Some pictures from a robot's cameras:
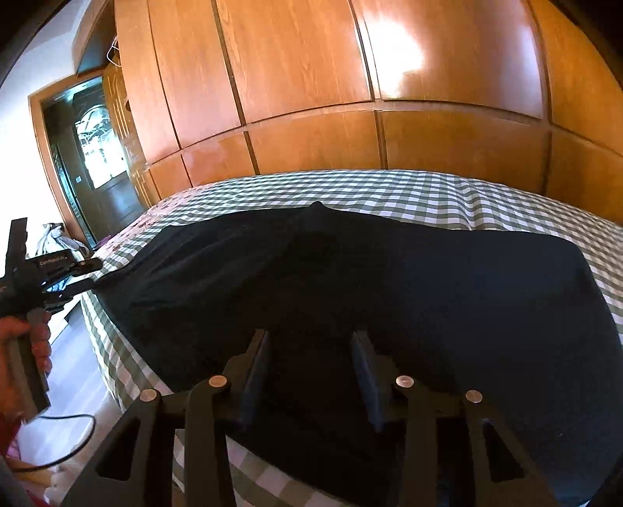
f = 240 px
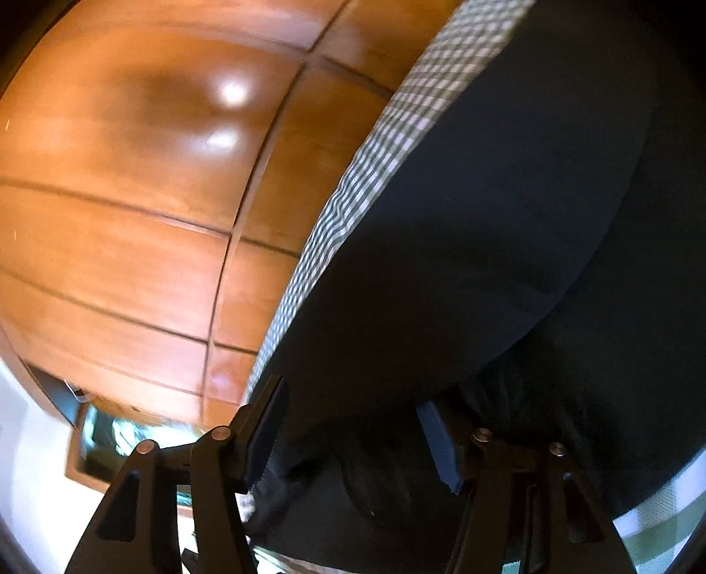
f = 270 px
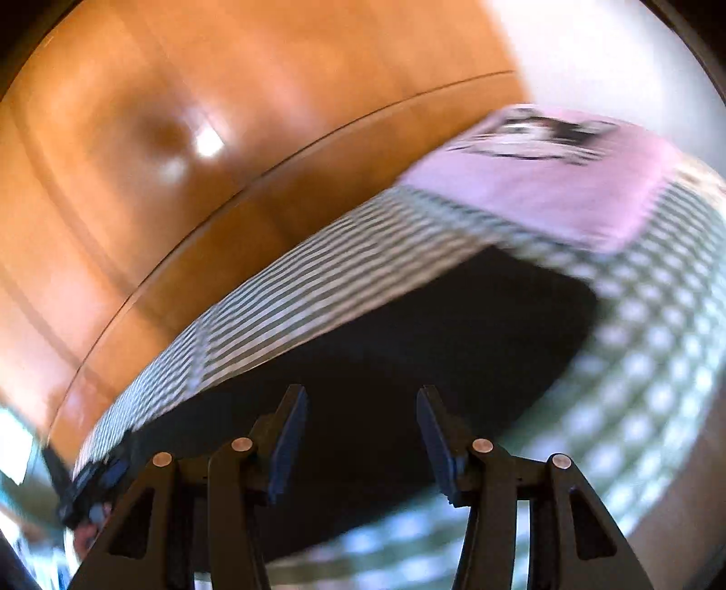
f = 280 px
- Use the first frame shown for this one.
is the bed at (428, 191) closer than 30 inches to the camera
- Yep.
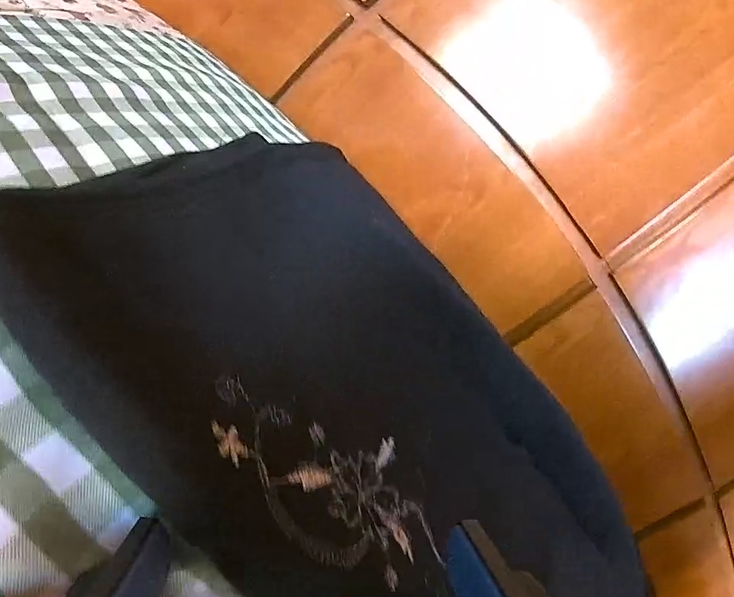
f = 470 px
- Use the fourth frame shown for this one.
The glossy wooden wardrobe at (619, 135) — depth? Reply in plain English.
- About 16.8 inches.
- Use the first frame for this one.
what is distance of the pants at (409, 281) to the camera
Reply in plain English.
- Its depth is about 7.2 inches.
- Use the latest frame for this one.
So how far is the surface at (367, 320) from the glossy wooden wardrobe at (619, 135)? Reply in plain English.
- About 15.0 inches.
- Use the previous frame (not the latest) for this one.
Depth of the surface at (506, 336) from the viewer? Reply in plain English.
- Roughly 7.6 inches from the viewpoint.
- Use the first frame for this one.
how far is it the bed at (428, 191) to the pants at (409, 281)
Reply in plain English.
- It comes to 9.6 inches.
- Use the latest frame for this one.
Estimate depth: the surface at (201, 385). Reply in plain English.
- That's 5.1 inches.
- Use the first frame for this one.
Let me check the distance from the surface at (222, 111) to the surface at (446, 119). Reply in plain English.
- My estimate is 24.7 inches.
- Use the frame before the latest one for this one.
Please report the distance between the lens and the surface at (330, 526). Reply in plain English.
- About 6.0 inches.
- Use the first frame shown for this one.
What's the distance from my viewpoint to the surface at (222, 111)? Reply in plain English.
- It's roughly 23.2 inches from the lens.
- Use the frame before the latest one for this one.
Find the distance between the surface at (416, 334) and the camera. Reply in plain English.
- I'd say 9.5 inches.
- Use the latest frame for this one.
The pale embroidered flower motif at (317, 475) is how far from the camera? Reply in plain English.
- Its depth is about 5.6 inches.
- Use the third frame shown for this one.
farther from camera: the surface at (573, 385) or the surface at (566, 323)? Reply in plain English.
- The surface at (566, 323) is farther.
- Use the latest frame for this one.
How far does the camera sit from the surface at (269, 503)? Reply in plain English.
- Estimated at 4.6 inches.
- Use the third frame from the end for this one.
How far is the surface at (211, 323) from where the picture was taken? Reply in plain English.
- Maybe 27.2 inches.
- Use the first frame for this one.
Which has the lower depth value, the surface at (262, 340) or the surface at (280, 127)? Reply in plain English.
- The surface at (262, 340), by the look of it.
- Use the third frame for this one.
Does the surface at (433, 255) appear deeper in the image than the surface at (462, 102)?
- Nope.
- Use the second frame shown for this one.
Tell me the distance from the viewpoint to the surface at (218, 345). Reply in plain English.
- The depth is 29.5 inches.
